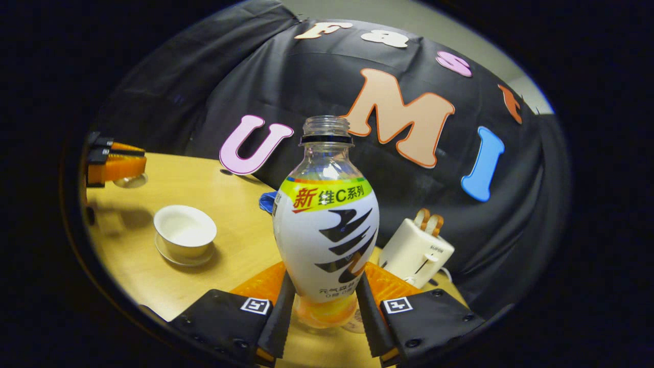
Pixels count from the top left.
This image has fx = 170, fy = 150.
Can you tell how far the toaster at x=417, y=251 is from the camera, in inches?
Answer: 12.6
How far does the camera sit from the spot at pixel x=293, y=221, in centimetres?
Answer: 7.6
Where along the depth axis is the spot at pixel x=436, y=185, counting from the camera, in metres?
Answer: 0.538
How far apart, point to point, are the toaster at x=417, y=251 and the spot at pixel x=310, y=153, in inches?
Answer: 14.6
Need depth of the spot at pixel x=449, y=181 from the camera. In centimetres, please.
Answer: 52.0
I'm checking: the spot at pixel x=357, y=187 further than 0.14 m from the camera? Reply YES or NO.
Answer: NO
